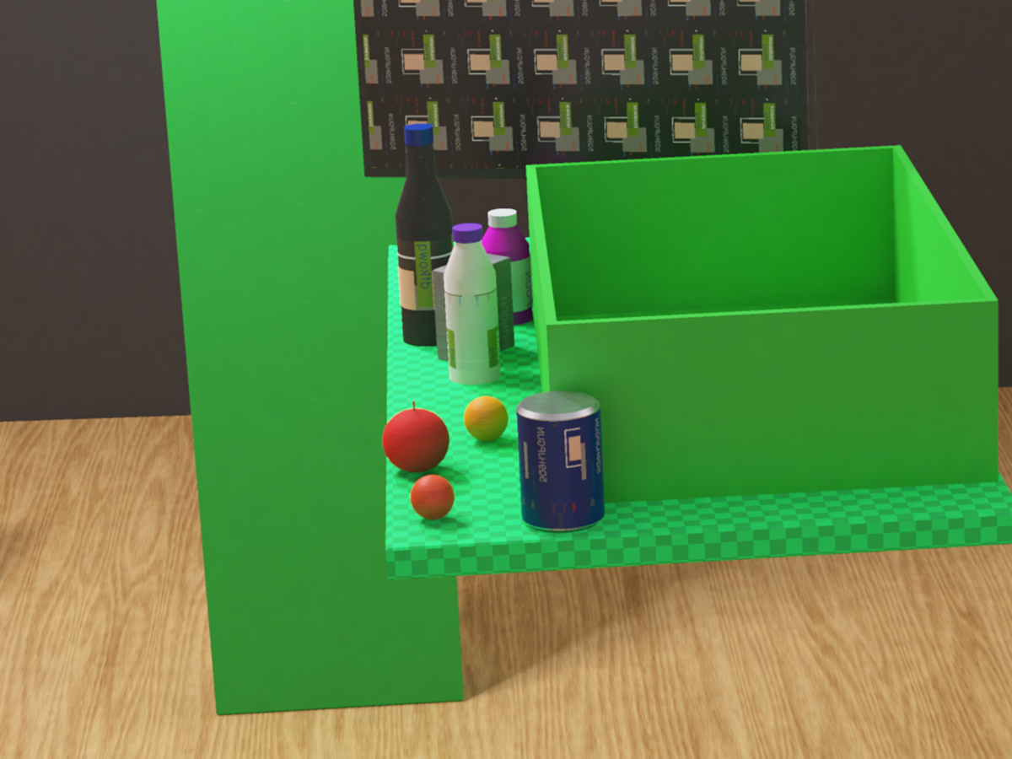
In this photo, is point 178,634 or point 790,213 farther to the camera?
point 178,634

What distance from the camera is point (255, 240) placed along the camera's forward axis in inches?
170.94

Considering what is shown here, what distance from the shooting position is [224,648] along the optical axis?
14.837 feet

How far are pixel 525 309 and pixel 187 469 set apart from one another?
2349 mm

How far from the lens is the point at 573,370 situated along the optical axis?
9.100ft

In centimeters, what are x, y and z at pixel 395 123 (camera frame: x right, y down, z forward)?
(-12.3, -28.6, 349.7)

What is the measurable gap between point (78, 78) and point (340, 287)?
1.535 meters

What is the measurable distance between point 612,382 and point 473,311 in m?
0.394

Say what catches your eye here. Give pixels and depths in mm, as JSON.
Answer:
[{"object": "ball", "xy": [486, 418], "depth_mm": 2970}]

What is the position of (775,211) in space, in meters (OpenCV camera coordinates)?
(0.288, -0.180, 3.345)

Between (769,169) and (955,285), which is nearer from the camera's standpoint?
(955,285)

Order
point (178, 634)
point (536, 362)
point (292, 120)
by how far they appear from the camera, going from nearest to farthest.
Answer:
1. point (536, 362)
2. point (292, 120)
3. point (178, 634)

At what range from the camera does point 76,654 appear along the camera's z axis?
4.812 m

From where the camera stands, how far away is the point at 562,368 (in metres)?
2.773

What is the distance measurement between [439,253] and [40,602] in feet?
6.375

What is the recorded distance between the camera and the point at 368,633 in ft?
14.840

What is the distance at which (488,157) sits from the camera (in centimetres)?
348.3

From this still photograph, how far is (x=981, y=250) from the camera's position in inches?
227.02
